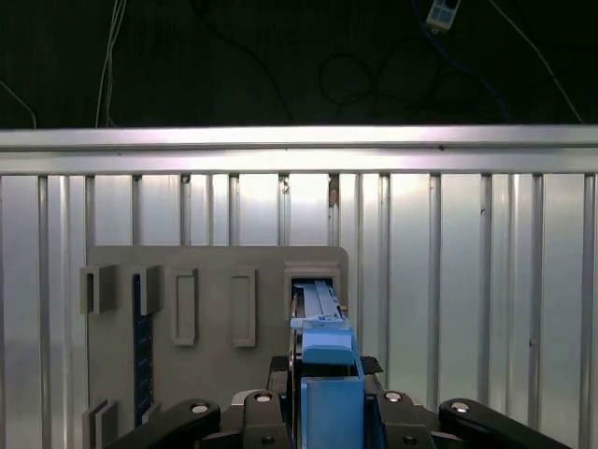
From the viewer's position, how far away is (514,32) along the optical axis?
1.086 metres

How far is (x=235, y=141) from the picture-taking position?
29.6cm

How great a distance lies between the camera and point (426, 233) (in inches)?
11.55

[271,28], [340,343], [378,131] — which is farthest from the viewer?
[271,28]

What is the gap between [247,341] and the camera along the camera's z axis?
0.921ft

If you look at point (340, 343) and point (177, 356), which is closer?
point (340, 343)

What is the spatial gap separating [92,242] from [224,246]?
11.3 centimetres

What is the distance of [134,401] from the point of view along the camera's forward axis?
0.268m

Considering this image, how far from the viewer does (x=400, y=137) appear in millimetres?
291

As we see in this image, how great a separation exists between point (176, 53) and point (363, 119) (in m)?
0.609

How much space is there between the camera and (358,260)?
0.296m

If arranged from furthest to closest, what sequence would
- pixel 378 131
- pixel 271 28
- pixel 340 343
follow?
pixel 271 28 > pixel 378 131 > pixel 340 343

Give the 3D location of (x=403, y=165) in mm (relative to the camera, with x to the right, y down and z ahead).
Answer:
(83, -51, 292)

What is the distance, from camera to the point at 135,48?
1.137m

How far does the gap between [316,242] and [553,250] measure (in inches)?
7.39

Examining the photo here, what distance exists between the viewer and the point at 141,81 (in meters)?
1.136

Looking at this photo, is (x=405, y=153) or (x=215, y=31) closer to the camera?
(x=405, y=153)

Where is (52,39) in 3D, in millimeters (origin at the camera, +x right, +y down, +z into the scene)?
(-774, -601, 1158)

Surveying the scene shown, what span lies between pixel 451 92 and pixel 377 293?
1.002 meters

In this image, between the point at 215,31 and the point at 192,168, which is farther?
the point at 215,31

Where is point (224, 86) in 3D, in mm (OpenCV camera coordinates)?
(-220, -435, 1120)

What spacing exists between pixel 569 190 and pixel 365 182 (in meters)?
0.160

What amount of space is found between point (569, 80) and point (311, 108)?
0.766 m
